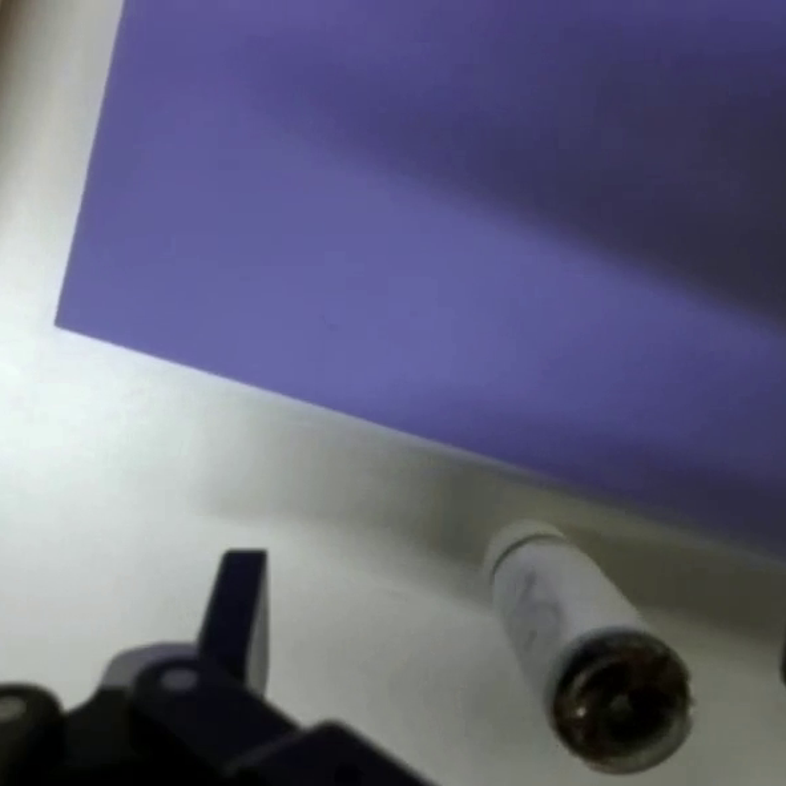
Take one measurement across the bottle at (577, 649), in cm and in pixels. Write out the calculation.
Actual size ≈ 2.3 cm
Opposite edges: (534, 689), (629, 603)
Size in pixels = √((629 - 534)² + (689 - 603)²) = 128 px
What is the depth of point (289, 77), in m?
0.206
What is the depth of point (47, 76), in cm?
20.5
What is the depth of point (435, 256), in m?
0.214
